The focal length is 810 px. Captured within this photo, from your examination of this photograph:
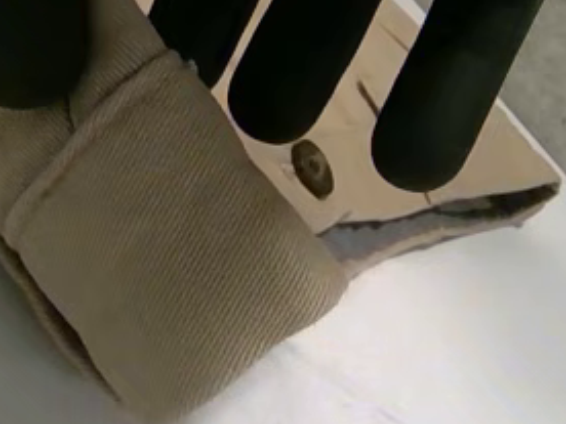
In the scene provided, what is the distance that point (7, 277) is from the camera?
15.1 centimetres

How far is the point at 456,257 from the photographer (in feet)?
1.102

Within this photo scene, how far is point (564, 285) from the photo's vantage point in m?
0.425

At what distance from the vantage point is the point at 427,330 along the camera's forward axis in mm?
272

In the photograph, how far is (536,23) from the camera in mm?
646

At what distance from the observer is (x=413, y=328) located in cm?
26.5

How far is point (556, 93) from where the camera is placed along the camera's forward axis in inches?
25.51

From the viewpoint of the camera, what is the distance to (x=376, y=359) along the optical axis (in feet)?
0.771

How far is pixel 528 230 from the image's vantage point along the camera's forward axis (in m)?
0.442
